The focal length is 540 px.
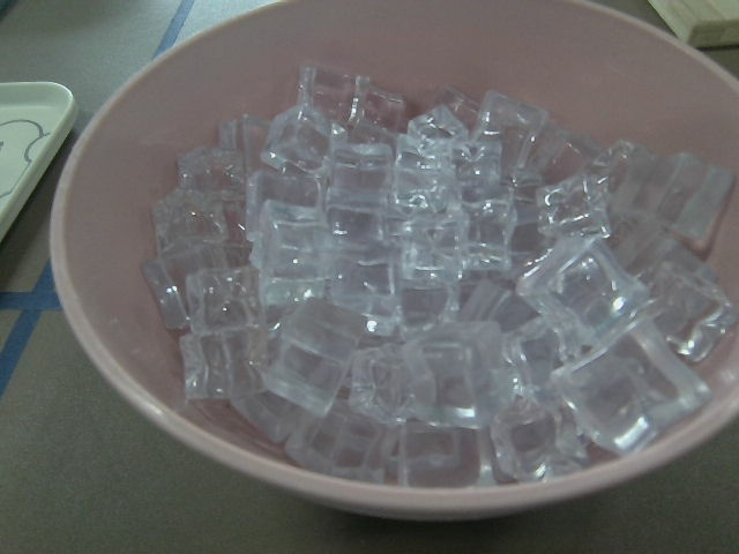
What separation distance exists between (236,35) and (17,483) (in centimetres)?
18.4

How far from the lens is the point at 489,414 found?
5.62 inches

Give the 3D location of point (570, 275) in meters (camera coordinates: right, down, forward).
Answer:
(0.057, -0.001, 0.153)

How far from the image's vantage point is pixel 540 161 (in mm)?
207

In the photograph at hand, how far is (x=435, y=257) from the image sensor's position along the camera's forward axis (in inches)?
6.75

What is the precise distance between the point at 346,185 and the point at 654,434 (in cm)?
11.7

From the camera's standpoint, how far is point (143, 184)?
0.592 feet

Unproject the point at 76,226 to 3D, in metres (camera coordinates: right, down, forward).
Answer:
(-0.080, -0.015, 0.147)

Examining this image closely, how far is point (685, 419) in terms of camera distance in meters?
0.118

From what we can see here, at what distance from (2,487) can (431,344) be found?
16.7 cm

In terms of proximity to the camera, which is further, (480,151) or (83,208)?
(480,151)

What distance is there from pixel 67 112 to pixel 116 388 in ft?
0.897

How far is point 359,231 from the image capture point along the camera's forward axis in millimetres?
177

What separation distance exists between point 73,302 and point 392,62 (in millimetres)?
159

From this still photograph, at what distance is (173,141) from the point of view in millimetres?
193

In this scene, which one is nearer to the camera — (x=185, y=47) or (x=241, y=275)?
(x=241, y=275)

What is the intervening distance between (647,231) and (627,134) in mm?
46

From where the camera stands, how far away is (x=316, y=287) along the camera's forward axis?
0.546 ft

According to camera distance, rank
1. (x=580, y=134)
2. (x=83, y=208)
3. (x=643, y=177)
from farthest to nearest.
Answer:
(x=580, y=134)
(x=643, y=177)
(x=83, y=208)

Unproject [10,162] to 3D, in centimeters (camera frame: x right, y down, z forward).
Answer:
(-20.4, -6.7, 30.4)

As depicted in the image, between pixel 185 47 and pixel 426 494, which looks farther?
pixel 185 47

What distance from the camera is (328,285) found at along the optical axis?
6.57 inches

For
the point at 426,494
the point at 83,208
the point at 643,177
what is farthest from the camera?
the point at 643,177
